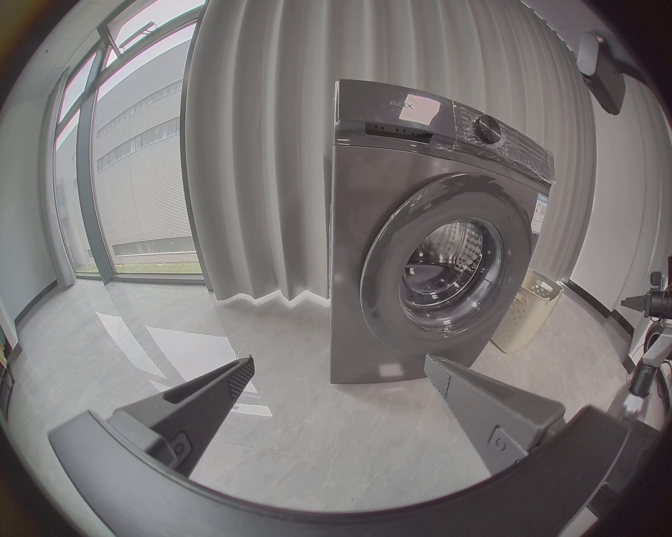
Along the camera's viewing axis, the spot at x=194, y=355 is 25.1 in out.
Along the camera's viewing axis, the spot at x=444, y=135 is 9.4 in out.
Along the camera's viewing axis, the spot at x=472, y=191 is 11.4 in out.
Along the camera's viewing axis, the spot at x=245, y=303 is 39.3 in out.
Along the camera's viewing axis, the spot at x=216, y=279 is 36.3 in out.
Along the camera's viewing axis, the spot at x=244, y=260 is 35.4 in out.
